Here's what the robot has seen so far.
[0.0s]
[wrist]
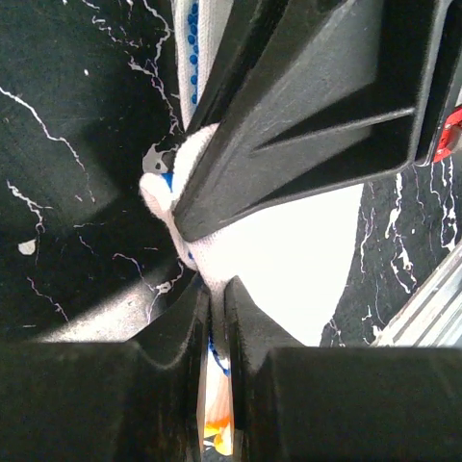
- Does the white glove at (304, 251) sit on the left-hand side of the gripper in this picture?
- No.
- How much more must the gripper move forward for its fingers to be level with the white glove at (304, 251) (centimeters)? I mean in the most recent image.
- 3.7 centimeters.
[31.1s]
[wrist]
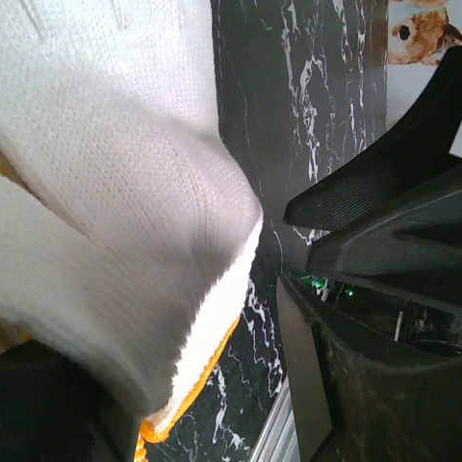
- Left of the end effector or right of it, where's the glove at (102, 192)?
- Left.
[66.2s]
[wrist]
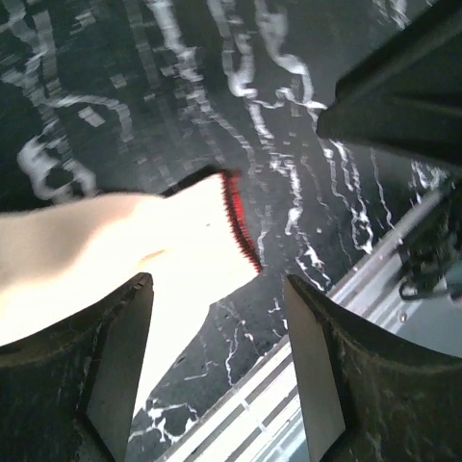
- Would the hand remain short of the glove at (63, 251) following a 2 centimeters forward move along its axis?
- Yes.
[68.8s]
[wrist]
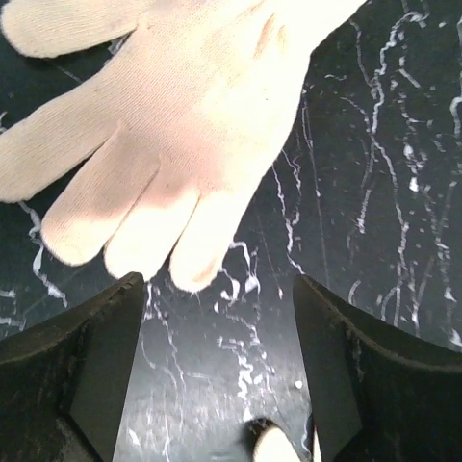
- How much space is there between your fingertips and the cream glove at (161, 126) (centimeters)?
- 8.8 centimeters.
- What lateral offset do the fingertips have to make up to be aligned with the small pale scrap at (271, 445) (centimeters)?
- Right by 3.2 centimeters.
